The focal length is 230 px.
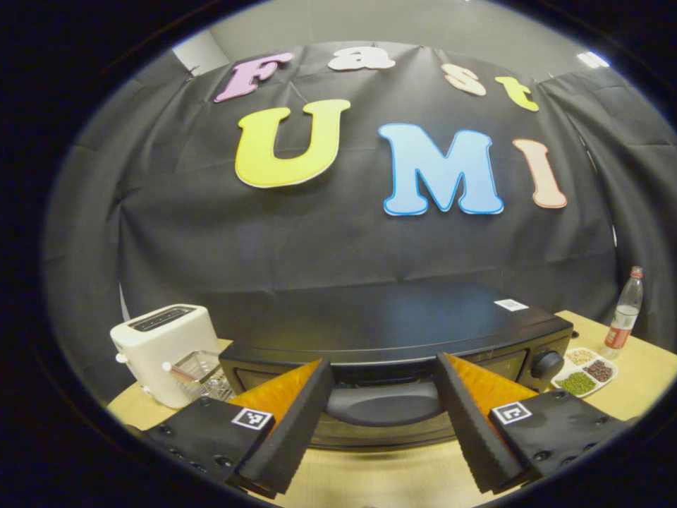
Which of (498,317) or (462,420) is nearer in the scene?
(462,420)

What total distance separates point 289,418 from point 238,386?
125 millimetres

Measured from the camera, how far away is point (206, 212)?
0.55 metres

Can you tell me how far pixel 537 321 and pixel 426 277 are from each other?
0.38 meters

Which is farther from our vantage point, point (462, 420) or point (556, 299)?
point (556, 299)

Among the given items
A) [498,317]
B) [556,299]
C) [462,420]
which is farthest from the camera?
[556,299]

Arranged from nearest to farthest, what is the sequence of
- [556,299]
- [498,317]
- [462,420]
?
[462,420]
[498,317]
[556,299]

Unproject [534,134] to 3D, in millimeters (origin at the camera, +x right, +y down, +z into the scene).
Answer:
(725, -553, 499)

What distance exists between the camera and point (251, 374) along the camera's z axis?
15.8 cm

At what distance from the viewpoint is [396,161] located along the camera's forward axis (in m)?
0.54

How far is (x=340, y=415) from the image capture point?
11.0cm

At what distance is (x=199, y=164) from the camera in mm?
550

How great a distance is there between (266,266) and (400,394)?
50.0cm

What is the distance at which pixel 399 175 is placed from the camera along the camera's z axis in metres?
0.54

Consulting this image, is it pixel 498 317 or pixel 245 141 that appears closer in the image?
pixel 498 317

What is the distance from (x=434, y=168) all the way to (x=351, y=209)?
0.861 ft

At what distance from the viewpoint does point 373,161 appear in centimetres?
53.9

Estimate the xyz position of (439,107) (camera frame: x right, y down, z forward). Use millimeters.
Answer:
(295, -540, 523)

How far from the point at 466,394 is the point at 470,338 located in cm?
9.8

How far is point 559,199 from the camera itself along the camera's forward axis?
1.562 feet

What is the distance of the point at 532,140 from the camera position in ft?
1.64

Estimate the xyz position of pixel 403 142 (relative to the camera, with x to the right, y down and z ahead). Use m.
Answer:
(0.167, -0.351, 0.535)

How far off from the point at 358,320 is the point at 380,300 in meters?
0.08
